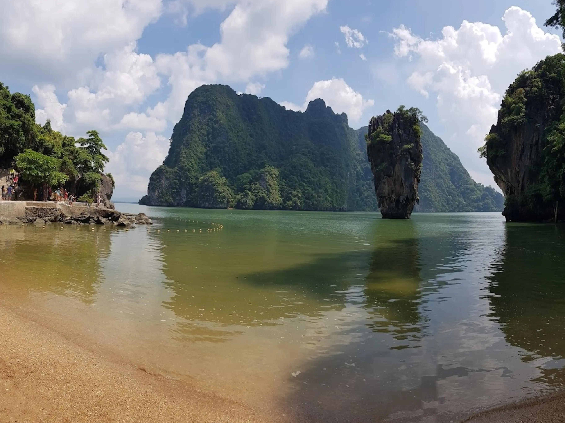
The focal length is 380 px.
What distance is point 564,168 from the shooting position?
41539 millimetres

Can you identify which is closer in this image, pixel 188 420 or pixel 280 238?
pixel 188 420

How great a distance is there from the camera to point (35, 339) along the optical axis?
6111mm

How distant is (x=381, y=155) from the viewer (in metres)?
71.3

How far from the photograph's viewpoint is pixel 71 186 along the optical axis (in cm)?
4614

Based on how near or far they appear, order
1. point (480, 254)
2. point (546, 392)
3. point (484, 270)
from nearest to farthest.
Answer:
1. point (546, 392)
2. point (484, 270)
3. point (480, 254)

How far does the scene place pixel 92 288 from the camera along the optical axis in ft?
33.7

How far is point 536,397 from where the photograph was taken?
15.4ft

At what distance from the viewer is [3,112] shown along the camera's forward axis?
1463 inches

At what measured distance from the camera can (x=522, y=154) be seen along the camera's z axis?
180 ft

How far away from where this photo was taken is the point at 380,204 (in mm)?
72992

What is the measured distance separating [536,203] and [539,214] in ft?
9.00

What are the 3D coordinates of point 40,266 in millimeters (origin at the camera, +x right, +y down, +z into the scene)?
(-8223, 1863, 13117)

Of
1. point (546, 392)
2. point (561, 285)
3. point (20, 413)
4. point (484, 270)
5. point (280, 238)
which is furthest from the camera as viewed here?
point (280, 238)

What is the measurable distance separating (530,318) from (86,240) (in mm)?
21259

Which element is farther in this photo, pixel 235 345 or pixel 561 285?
pixel 561 285

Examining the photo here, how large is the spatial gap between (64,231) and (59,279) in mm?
16654

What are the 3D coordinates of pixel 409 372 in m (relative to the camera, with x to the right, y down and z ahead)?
(1.82, 2.33, 5.50)

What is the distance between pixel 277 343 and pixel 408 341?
2.31 meters

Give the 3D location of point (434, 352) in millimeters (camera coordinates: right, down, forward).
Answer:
(2502, 2325, 6280)

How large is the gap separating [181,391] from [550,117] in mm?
62360

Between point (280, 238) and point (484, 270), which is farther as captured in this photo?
point (280, 238)

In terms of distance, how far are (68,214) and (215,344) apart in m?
33.0
